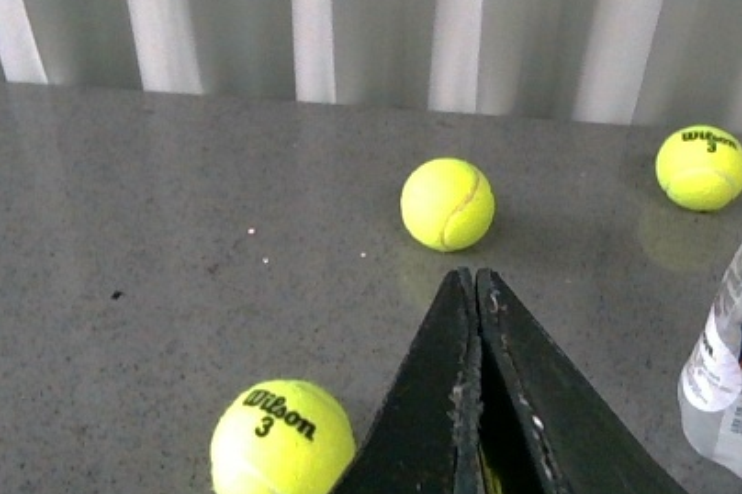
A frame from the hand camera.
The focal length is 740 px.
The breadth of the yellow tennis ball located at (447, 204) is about 6.6 centimeters.
